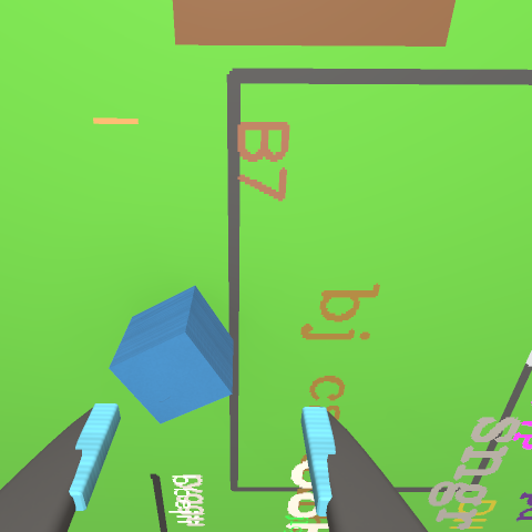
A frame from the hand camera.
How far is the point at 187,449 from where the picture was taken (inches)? 6.5
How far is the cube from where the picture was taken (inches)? 4.2
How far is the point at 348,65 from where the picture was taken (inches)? 3.8
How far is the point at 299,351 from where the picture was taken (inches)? 5.5
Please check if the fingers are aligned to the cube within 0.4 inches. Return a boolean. false
